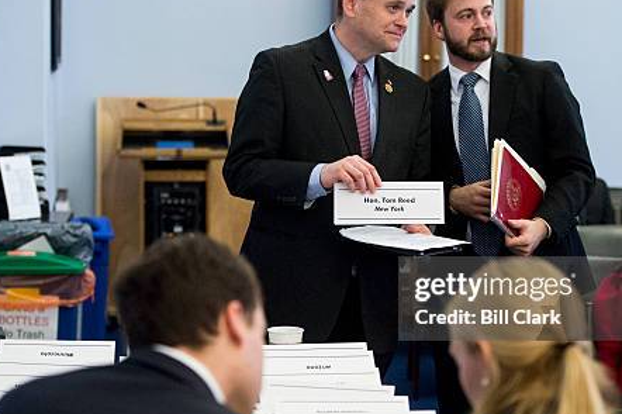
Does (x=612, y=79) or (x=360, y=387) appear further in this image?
(x=612, y=79)

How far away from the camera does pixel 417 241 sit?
11.8 feet

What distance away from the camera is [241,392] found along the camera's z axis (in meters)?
1.85

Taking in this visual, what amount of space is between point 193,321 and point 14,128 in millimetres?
6197

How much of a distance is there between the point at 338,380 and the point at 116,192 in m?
6.87

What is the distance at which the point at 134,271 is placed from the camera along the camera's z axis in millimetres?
1836

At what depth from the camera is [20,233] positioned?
613 cm

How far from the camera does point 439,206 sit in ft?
11.5

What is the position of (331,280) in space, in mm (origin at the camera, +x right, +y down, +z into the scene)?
(55, 201, 3760)

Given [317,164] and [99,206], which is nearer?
[317,164]

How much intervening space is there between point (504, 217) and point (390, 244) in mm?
329

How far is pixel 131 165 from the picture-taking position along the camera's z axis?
31.4 ft

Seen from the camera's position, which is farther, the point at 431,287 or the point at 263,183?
the point at 263,183

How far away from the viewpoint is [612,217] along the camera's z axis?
8.60m

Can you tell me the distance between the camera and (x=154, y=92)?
9.83m

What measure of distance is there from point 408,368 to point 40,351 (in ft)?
14.1

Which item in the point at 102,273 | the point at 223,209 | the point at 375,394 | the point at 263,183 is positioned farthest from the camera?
the point at 223,209

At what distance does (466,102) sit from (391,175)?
13.7 inches

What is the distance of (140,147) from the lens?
902cm

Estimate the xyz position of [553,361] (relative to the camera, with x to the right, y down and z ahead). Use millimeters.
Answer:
(336, 214, 1916)

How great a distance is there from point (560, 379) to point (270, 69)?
2055 millimetres

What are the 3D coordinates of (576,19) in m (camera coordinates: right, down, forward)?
(1.98, -1.40, 10.33)

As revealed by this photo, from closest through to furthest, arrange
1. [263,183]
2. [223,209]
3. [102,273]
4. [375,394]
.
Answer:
[375,394] < [263,183] < [102,273] < [223,209]
